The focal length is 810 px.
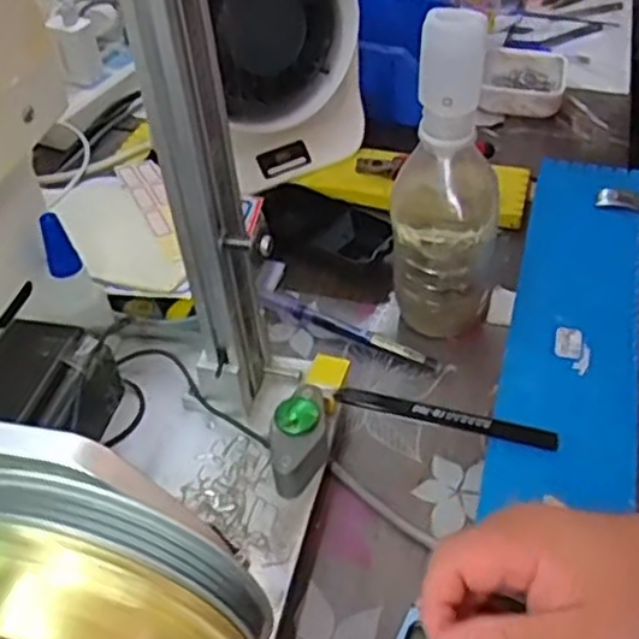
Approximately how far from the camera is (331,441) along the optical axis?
47.4 centimetres

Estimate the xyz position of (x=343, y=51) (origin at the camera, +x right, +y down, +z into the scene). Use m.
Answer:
(0.019, -0.212, 0.625)

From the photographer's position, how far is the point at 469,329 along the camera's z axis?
545mm

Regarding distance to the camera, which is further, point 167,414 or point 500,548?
point 167,414

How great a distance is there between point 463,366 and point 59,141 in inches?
16.95

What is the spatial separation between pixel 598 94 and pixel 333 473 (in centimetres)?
47.5

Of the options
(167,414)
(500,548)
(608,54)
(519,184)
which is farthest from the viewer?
(608,54)

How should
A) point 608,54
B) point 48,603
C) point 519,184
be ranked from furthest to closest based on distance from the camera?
1. point 608,54
2. point 519,184
3. point 48,603

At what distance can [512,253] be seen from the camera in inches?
23.76

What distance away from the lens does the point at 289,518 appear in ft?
1.427

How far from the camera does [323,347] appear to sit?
21.67 inches

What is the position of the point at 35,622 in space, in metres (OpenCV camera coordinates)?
(-0.075, 0.080, 0.222)

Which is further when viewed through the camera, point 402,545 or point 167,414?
point 167,414

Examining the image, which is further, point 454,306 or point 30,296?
point 454,306

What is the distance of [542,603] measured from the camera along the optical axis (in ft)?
1.042

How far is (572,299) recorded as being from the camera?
1.724 ft

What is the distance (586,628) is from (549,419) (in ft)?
0.537

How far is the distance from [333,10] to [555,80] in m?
0.258

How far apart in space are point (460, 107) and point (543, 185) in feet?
0.672

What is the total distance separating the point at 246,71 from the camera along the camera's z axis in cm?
61.3

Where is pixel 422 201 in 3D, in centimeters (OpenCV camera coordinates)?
(7.0, -7.9, 53.5)

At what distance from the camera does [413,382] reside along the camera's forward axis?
1.715ft

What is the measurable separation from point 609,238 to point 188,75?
349mm
